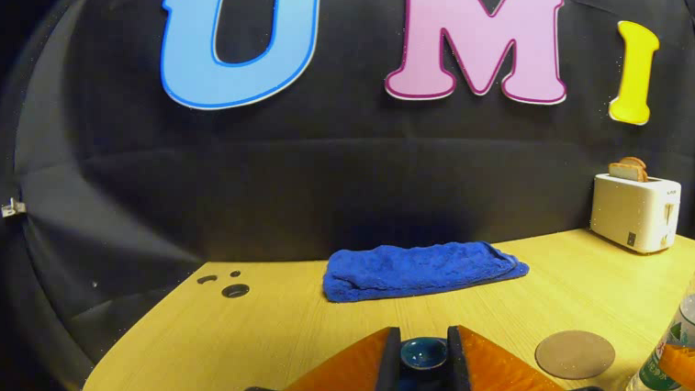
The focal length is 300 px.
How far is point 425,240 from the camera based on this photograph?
0.55m

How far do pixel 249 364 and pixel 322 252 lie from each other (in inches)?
12.46

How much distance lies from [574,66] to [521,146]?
0.773ft

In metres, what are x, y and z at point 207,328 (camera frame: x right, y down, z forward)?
(-0.224, 0.220, 0.363)

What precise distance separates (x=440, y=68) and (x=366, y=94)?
0.438ft

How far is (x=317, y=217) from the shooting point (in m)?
0.54

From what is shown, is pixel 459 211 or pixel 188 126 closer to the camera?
pixel 188 126

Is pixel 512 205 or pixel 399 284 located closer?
pixel 399 284

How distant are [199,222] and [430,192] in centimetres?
45.8

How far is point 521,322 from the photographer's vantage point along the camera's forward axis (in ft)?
0.97

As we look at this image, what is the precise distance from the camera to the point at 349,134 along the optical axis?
0.47 metres

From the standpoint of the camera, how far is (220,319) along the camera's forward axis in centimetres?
39.0

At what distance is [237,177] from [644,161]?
913mm

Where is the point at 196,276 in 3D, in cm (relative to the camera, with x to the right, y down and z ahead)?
(-33.6, 19.1, 54.7)

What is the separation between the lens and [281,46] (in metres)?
0.40

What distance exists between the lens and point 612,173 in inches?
17.72

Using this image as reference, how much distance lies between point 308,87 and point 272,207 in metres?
0.25

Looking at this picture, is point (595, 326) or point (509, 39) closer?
point (595, 326)

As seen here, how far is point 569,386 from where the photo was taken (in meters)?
0.16

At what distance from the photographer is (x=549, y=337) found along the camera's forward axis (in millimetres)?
246

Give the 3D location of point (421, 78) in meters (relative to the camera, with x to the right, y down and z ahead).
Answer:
(0.113, -0.220, 0.432)
